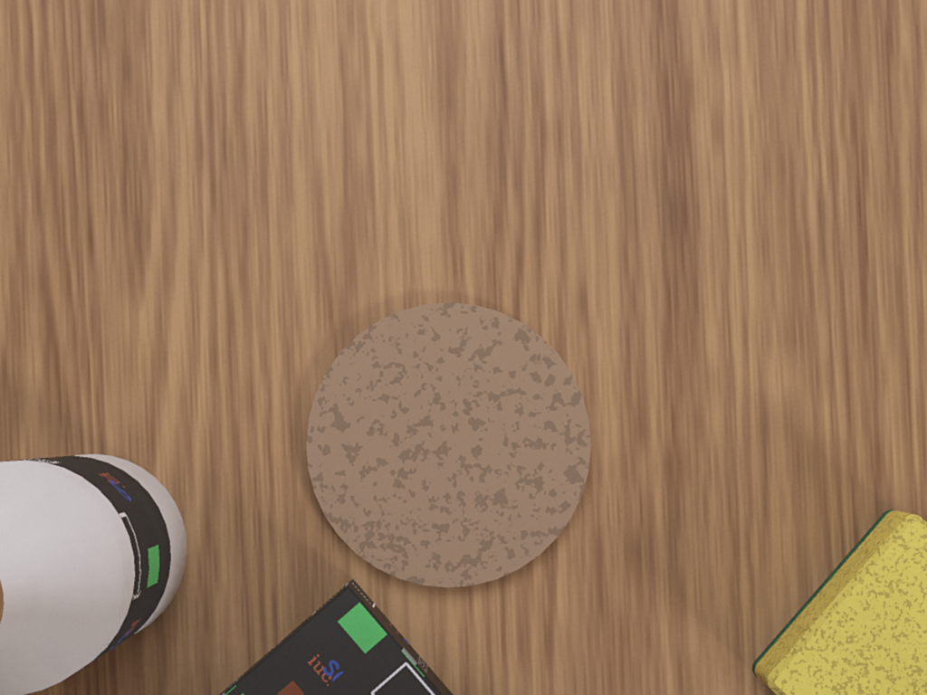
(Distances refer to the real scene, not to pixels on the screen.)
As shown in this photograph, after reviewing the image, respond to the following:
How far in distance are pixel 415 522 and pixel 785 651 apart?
0.122m

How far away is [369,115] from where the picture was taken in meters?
0.729

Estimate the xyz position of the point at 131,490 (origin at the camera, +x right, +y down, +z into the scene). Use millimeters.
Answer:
(-95, 41, 659)

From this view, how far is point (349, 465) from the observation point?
72.2cm

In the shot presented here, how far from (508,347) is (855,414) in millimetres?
112

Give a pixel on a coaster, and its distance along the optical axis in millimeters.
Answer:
(448, 444), 722 millimeters

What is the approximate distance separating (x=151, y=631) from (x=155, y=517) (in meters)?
0.068

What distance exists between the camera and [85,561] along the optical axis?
571mm

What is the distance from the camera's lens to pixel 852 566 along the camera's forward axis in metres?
0.703

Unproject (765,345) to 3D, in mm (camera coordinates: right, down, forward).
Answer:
(96, -1, 727)

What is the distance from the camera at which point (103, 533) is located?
583mm

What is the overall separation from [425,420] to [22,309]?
13.3 cm

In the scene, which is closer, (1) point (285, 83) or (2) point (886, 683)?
(2) point (886, 683)

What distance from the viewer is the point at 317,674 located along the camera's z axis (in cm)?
69.3

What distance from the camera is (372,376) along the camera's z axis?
723mm

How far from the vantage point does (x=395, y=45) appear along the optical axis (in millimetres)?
730
